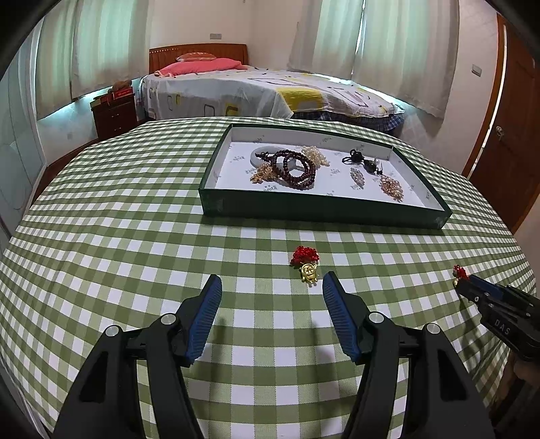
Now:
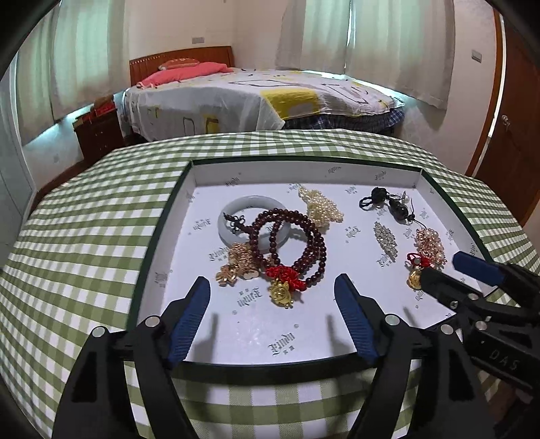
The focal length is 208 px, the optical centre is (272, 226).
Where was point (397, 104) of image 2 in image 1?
[397, 110]
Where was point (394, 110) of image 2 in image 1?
[393, 115]
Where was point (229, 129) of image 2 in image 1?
[247, 115]
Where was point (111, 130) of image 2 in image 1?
[127, 114]
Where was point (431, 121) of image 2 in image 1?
[429, 129]
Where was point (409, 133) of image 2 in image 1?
[408, 138]
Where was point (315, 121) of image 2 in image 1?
[318, 116]
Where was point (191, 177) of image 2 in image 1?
[230, 134]
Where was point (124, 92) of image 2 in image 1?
[142, 78]
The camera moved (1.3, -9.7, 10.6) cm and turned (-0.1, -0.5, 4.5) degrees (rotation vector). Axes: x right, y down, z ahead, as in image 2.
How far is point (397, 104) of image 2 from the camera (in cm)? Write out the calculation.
Same point in image 1: (397, 110)
Lens distortion: too large to triangulate
Estimated depth ≈ 113.3 cm
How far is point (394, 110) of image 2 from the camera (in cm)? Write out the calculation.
Same point in image 1: (393, 115)
Lens distortion: too large to triangulate
Estimated depth ≈ 109.9 cm
